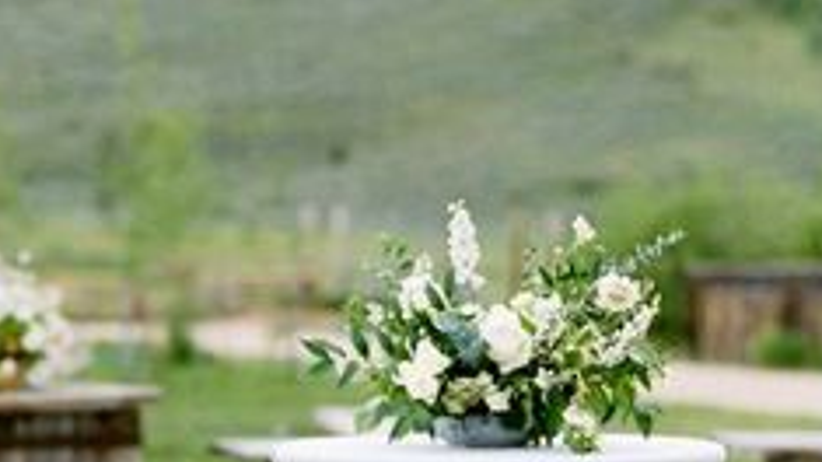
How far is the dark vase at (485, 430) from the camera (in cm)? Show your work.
Opposite edges: (431, 436), (526, 436)
Physical span ≈ 11.6 cm
Apparent span = 526 − 431 = 95 px
Focal length ≈ 3370 px
Distance from the camera = focal length × physical span / apparent span = 3370 × 11.6 / 95 = 411.5 cm
